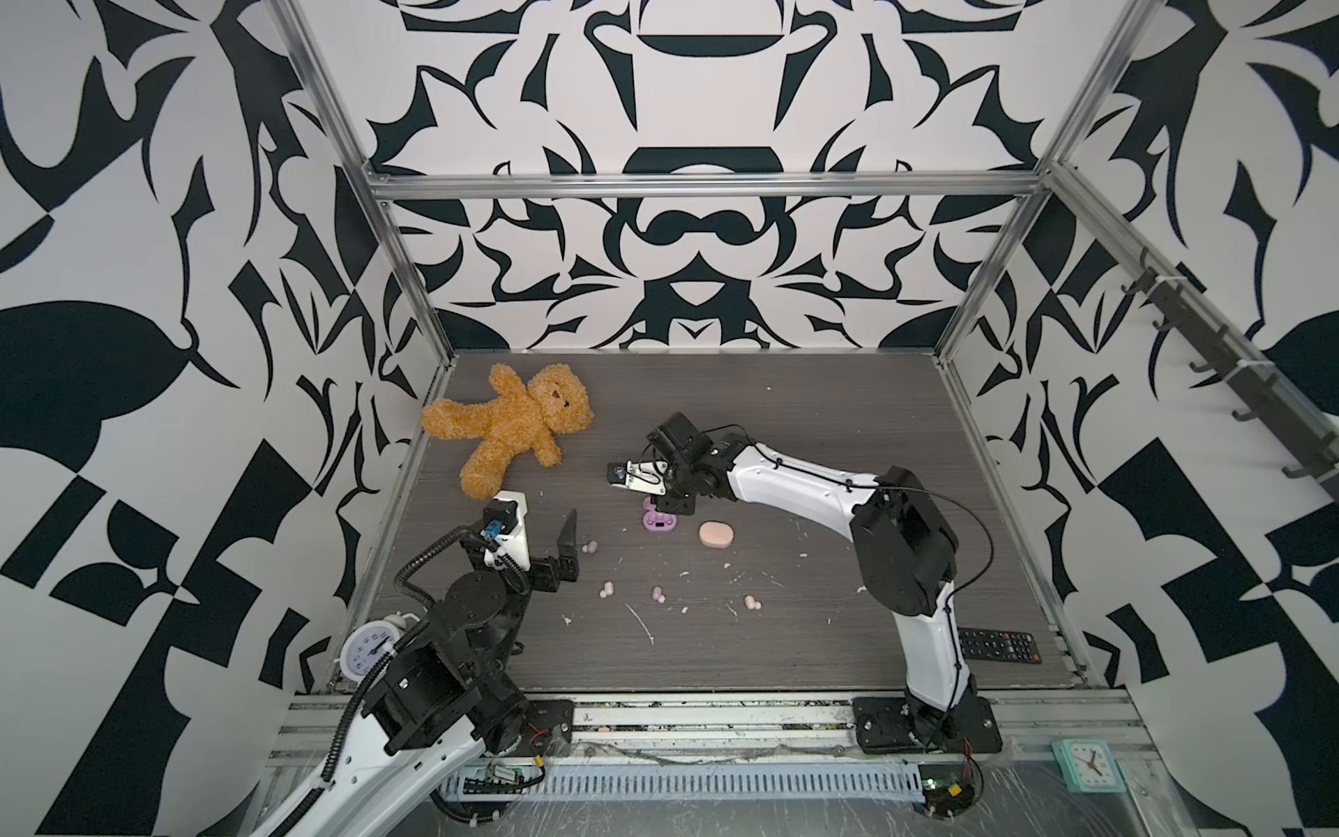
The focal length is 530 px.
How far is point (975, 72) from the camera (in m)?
0.832
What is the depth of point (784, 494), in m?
0.612
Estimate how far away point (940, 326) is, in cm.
124.2
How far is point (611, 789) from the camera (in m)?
0.714
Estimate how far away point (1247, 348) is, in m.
0.614
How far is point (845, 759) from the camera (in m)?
0.735
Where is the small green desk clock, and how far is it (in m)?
(1086, 766), 0.710 m
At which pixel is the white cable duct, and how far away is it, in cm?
(563, 779), 71.7 cm
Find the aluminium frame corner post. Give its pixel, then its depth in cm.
(981, 291), 112.8 cm
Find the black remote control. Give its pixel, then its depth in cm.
(987, 644), 82.1 cm
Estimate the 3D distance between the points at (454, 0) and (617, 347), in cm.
70.5
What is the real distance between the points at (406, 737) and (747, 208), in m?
0.950
